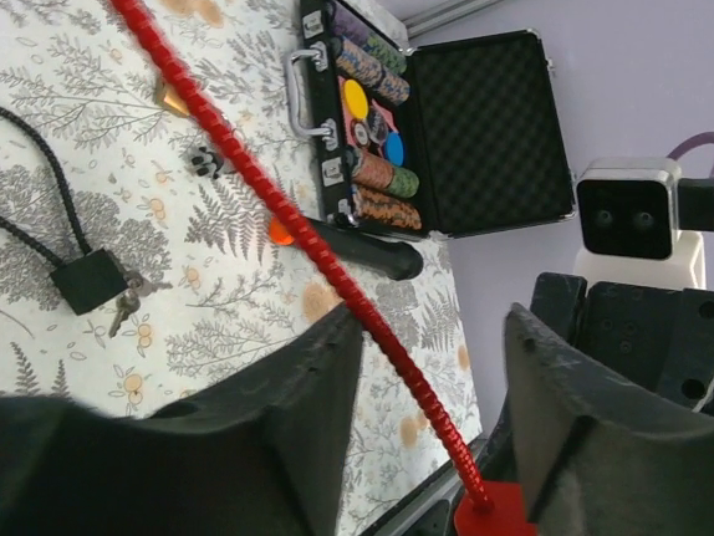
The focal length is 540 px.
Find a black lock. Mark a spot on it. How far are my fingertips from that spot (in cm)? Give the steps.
Where the fingertips would meet: at (429, 310), depth ~ 14.9 cm
Black lock: at (88, 280), depth ~ 32.9 cm
Ahead = object depth - fingertip depth = 32.9 - 14.9 = 18.0 cm
Right of the fingertips ~ -21.4 cm
Down from the fingertips ~ 0.4 cm
Total distance = sqrt(ahead**2 + right**2 + down**2) = sqrt(18.0**2 + (-21.4)**2 + 0.4**2) = 28.0 cm
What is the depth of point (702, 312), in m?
0.203
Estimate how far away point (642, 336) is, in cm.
21.3
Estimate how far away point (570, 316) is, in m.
0.218
